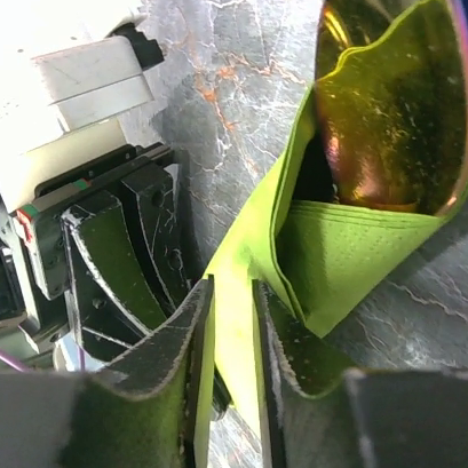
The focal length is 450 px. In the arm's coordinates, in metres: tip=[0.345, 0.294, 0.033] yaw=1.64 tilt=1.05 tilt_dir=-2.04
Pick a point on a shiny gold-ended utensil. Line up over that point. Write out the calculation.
Shiny gold-ended utensil: pixel (397, 104)
Spot straight below the gripper: (288, 271)
Error right in the image ≈ 0.049 m
Error up in the image ≈ 0.066 m
Image right, in the arm's axes = (cos(yaw), sin(yaw)) = (cos(1.64), sin(1.64)) = (-0.069, 0.998)
Image up, in the arm's axes = (-sin(yaw), cos(yaw)) = (-0.998, -0.069)
Move = error right × image right + error up × image up = 0.049 × (-0.069, 0.998) + 0.066 × (-0.998, -0.069) = (-0.069, 0.044) m
New position = tip + move = (0.345, 0.294) + (-0.069, 0.044) = (0.276, 0.338) m
Distance to move = √((-0.069)² + 0.044²) = 0.082 m
Lined up already (within 0.02 m)? 0.082 ≥ 0.02, so no
